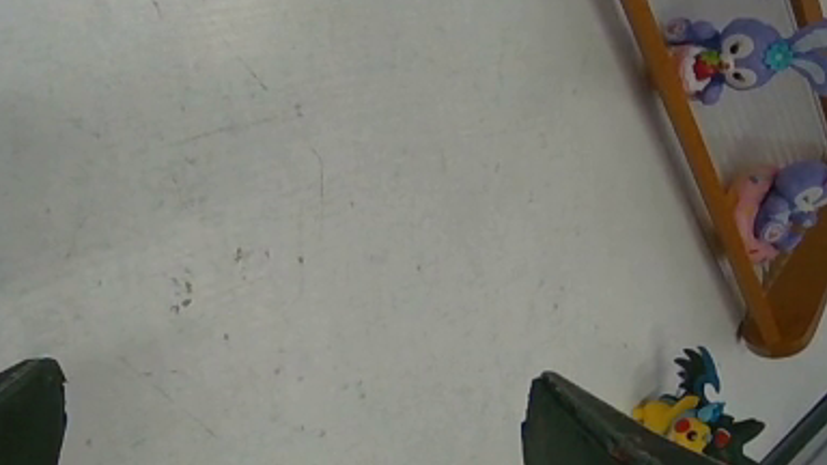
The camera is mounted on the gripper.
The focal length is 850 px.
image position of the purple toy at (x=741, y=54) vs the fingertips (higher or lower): higher
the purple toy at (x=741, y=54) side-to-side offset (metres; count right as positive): 0.22
